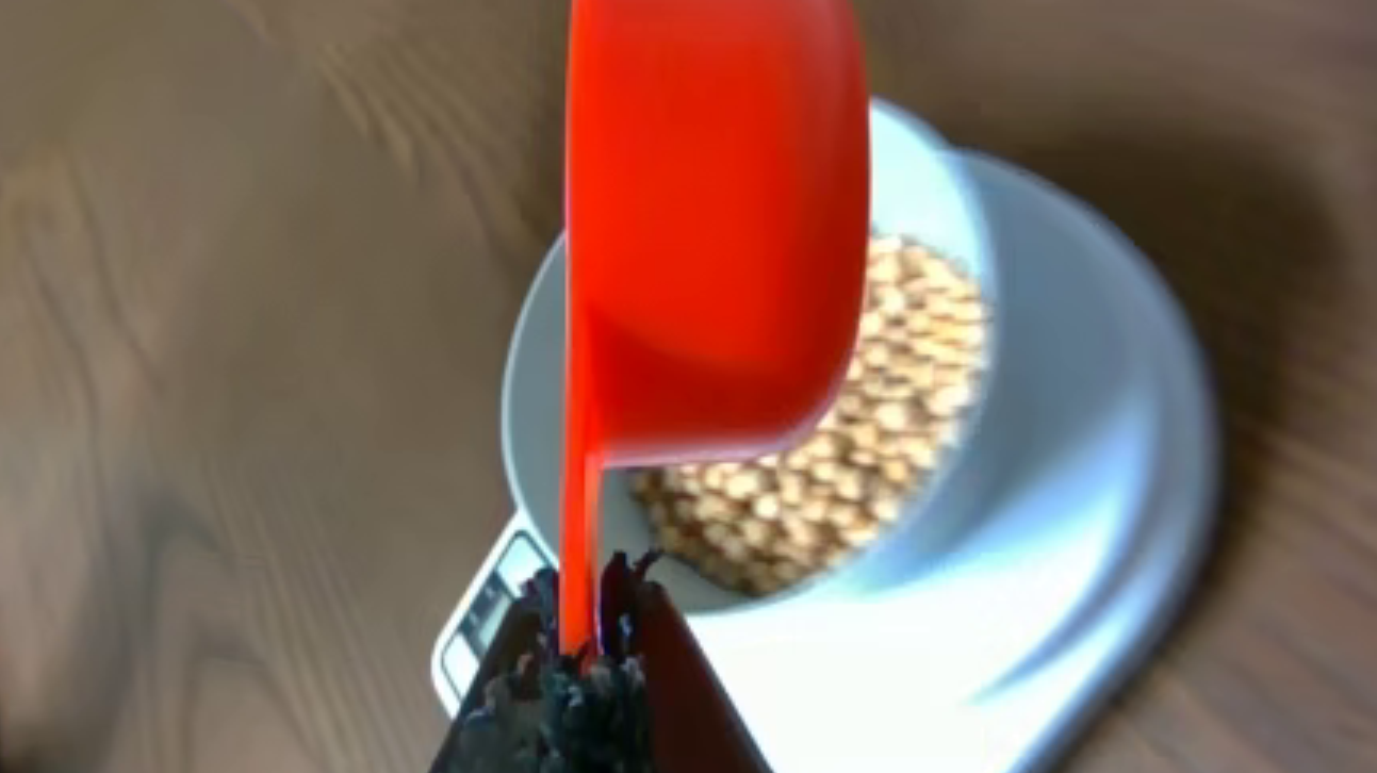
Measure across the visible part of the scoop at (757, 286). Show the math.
True size ≈ 2.8 cm
Opposite edges: (567, 283), (861, 288)
Size in the image = sqrt((861 - 567)^2 + (288 - 283)^2) = 294 px
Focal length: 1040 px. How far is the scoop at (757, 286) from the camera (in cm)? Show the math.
Depth = focal length * true size / size in the image = 1040 * 2.8 / 294 = 9.9 cm
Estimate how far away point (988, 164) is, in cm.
24.8
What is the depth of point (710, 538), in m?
0.243
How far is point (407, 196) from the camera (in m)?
0.486
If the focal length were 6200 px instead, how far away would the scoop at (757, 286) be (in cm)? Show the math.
Depth = focal length * true size / size in the image = 6200 * 2.8 / 294 = 59.0 cm
